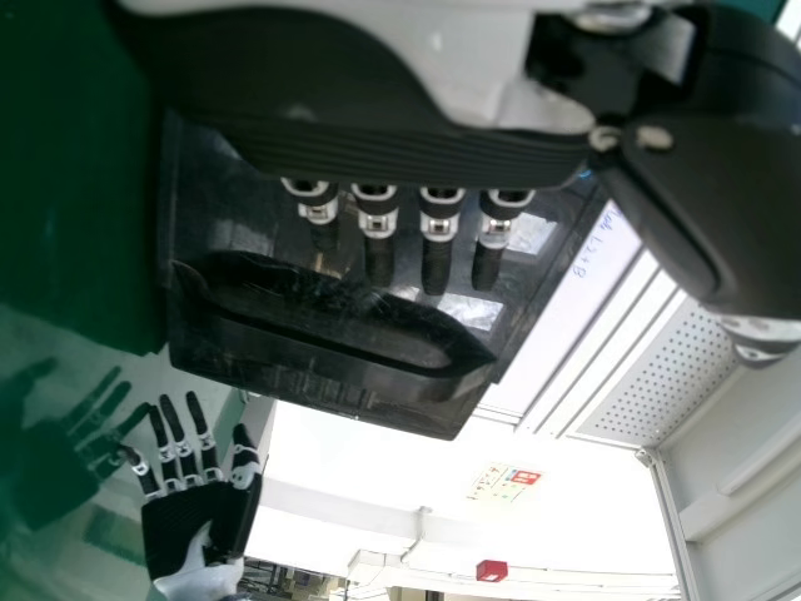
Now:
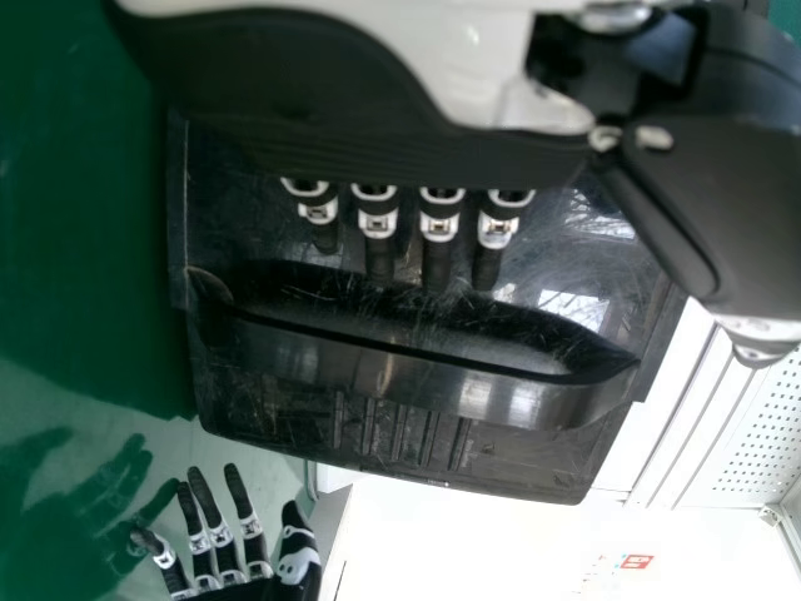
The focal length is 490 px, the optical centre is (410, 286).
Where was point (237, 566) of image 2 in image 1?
[196, 471]
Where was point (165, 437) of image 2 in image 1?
[139, 369]
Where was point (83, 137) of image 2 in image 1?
[93, 183]
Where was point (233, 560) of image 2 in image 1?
[193, 466]
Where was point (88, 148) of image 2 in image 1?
[97, 189]
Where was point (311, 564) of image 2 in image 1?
[255, 474]
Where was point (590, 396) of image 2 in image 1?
[454, 383]
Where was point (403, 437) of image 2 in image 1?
[326, 385]
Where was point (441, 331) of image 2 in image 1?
[357, 325]
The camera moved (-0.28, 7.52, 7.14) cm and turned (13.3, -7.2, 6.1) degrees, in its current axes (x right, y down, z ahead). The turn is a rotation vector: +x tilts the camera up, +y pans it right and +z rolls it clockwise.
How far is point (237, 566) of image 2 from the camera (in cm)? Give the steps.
Same point in image 1: (196, 471)
Lens distortion: too large to triangulate
Depth by eye ≈ 26.4 cm
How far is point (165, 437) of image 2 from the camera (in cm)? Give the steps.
Same point in image 1: (139, 369)
Lens distortion: too large to triangulate
Depth by eye ≈ 27.4 cm
